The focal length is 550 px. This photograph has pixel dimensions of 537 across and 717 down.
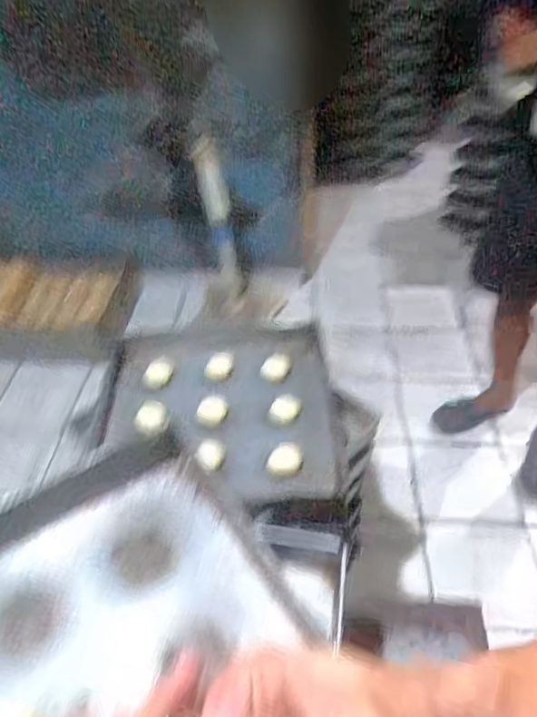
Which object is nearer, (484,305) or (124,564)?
(124,564)

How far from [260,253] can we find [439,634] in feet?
6.26

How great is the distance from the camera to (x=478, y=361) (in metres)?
1.96

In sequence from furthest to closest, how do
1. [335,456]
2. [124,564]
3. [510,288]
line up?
1. [510,288]
2. [335,456]
3. [124,564]

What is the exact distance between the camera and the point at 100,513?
0.62 metres

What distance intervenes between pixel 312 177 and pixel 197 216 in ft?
1.63

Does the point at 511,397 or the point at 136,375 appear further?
the point at 511,397

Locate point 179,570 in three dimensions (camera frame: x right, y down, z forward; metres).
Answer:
(-0.093, 0.221, 0.575)

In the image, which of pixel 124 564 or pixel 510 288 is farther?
pixel 510 288

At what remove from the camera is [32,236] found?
7.196 ft

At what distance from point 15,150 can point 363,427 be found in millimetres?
1598

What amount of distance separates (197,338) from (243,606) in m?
0.70

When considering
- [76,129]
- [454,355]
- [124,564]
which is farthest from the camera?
[454,355]

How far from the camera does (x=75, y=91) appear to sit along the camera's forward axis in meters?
1.63

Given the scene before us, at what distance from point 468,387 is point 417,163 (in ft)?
3.45

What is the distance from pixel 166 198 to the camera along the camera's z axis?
79.30 inches

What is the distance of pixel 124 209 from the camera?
1976 mm

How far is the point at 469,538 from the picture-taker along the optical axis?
5.001ft

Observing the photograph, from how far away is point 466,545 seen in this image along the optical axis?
1.52 meters

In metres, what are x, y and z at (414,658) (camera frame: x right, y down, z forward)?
(0.170, 0.351, 0.643)

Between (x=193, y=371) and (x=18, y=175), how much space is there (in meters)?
1.30

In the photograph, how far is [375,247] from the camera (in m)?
2.49

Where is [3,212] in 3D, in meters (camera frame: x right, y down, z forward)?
(-1.029, -0.564, 2.132)
